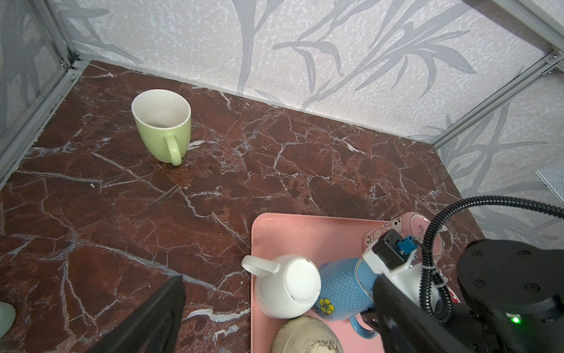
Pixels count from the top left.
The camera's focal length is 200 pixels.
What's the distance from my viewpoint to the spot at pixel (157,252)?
30.6 cm
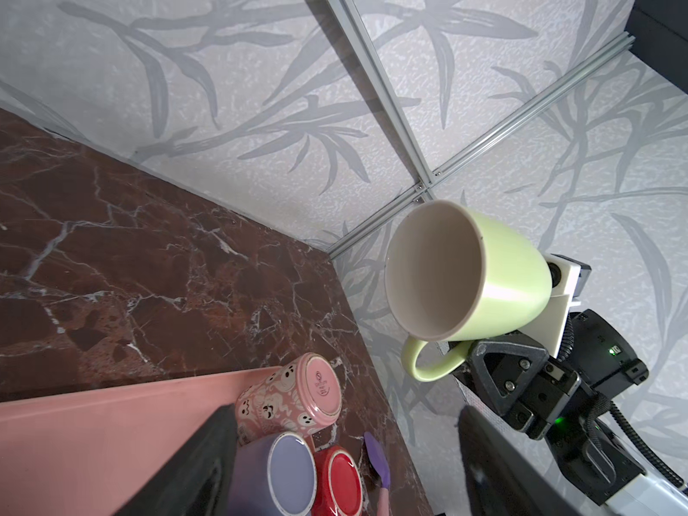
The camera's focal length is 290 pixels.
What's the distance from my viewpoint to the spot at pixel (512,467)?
6.7 cm
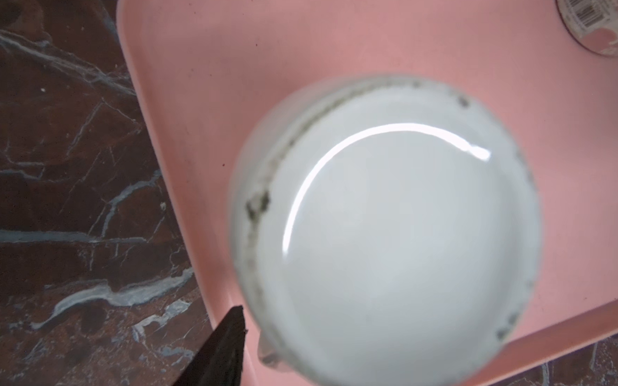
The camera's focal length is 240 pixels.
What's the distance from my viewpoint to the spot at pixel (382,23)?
13.6 cm
